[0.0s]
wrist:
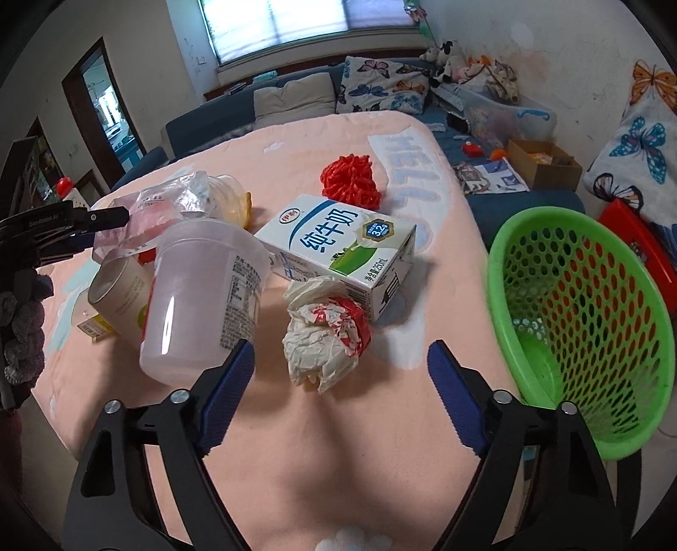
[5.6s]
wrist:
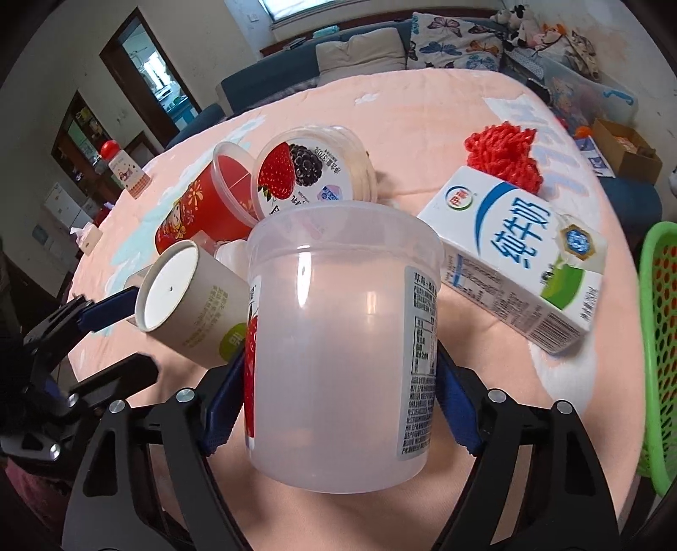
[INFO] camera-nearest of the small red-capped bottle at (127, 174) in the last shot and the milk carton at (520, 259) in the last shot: milk carton
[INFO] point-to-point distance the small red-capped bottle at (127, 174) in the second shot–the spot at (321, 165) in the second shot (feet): 2
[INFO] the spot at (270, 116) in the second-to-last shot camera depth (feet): 5
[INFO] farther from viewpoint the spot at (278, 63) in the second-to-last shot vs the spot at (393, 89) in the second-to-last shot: spot at (278, 63) in the second-to-last shot
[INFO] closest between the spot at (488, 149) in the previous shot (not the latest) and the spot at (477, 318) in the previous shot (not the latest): spot at (477, 318) in the previous shot (not the latest)
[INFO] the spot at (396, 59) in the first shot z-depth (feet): 5
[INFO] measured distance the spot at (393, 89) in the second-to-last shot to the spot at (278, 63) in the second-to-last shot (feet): 4
